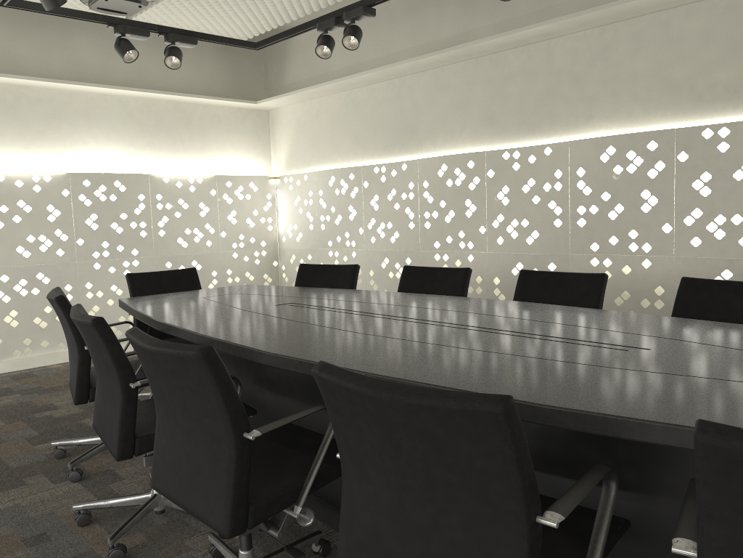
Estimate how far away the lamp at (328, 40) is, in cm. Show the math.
Opposite edges: (341, 15), (319, 57)
True size ≈ 25.5 cm
Size in the image = sqrt((341 - 319)^2 + (57 - 15)^2) = 47 px
Focal length ≈ 640 px
Distance from the camera = focal length * true size / size in the image = 640 * 25.5 / 47 = 347.2 cm
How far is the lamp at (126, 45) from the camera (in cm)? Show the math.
Opposite edges: (129, 25), (129, 63)
True size ≈ 20.2 cm
Size in the image = 63 - 25 = 38 px
Distance from the camera = focal length * true size / size in the image = 640 * 20.2 / 38 = 340.2 cm
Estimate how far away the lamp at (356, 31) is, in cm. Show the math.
Opposite edges: (370, 6), (346, 49)
True size ≈ 25.2 cm
Size in the image = sqrt((370 - 346)^2 + (49 - 6)^2) = 49 px
Distance from the camera = focal length * true size / size in the image = 640 * 25.2 / 49 = 329.1 cm
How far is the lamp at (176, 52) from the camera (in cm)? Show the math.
Opposite edges: (175, 33), (175, 69)
True size ≈ 20.4 cm
Size in the image = 69 - 33 = 36 px
Distance from the camera = focal length * true size / size in the image = 640 * 20.4 / 36 = 362.7 cm
